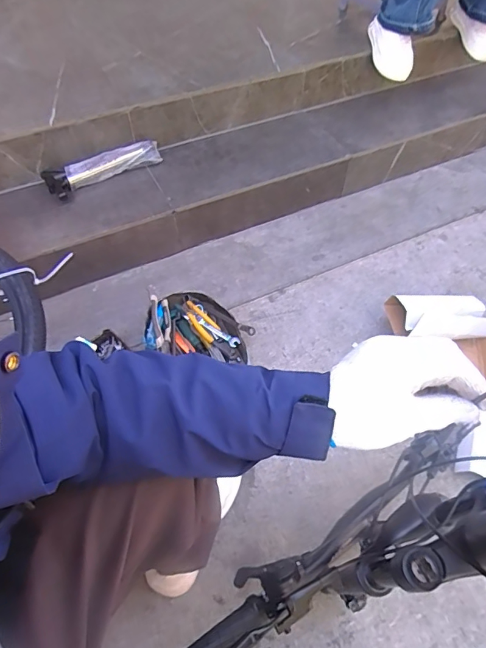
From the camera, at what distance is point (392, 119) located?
1.442m

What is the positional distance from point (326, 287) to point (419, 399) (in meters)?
0.886

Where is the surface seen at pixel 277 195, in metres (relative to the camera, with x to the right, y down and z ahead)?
(0.104, -0.389, 1.314)

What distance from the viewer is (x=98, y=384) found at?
0.384 metres

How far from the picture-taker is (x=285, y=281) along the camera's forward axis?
124.8 cm

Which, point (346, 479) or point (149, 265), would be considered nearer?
point (346, 479)

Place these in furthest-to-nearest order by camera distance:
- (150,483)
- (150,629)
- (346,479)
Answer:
(346,479), (150,629), (150,483)

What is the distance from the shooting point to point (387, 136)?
1.378 meters

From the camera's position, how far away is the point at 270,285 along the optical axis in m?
1.234

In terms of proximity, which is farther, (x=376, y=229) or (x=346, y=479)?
(x=376, y=229)

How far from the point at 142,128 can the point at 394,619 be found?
53.83 inches

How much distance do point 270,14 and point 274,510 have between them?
156.3cm

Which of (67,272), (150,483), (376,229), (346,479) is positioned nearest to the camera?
(150,483)

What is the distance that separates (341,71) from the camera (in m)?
1.401

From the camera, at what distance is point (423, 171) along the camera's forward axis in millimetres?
1479

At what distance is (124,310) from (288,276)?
0.472 m

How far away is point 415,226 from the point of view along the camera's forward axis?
134.7cm

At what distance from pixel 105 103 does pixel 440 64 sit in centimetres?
114.4

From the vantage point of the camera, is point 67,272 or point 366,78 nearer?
point 67,272

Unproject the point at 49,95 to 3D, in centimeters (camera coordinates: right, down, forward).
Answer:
(-55.5, -65.4, 124.3)

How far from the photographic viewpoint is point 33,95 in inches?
49.10

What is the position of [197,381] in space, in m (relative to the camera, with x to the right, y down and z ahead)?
(-0.040, 0.051, 0.385)

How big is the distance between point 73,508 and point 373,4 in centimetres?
179.8
